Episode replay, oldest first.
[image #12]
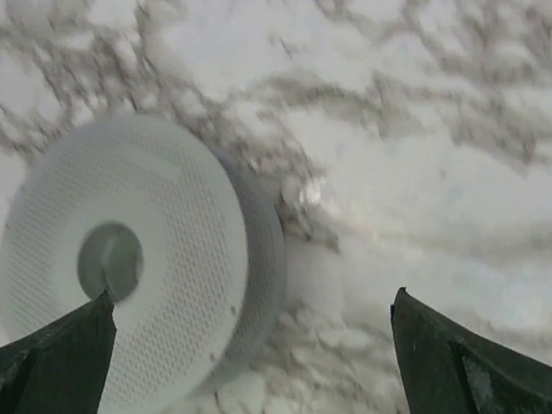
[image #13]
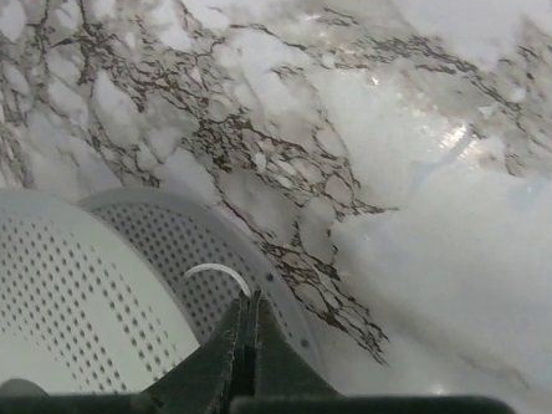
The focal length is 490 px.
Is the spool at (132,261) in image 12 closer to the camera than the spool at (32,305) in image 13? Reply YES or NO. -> NO
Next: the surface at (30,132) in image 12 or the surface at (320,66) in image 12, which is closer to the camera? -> surface at (320,66) in image 12
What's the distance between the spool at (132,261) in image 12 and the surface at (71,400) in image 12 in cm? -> 23.3
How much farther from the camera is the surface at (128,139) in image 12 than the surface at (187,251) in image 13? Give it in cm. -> 11.4
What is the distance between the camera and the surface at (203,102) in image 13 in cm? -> 21.4
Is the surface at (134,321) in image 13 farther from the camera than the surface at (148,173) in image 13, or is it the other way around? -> surface at (148,173) in image 13
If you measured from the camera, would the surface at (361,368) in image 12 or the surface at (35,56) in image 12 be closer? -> surface at (361,368) in image 12
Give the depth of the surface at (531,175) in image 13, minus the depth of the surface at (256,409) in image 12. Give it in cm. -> -17.3
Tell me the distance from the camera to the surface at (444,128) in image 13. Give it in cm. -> 16.9
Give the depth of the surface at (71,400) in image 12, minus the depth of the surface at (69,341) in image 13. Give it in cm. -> -4.9
